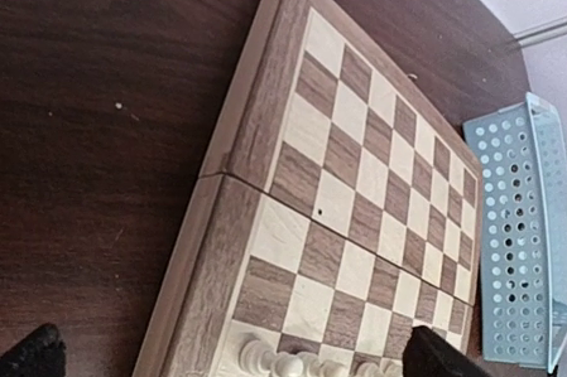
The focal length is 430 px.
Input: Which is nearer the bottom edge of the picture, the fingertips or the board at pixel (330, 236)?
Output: The fingertips are nearer the bottom of the picture than the board at pixel (330, 236).
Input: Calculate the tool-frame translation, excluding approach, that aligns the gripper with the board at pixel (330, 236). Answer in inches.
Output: It's 2.0 inches right and 2.0 inches down.
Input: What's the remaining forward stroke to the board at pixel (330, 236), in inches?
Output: Approx. 4.4 inches.
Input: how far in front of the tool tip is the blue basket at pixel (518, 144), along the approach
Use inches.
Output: Estimated 11.1 inches.
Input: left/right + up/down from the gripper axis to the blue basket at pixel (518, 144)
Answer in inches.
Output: Shift 11.7 inches right and 3.1 inches down.
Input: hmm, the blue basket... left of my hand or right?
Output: That's right.
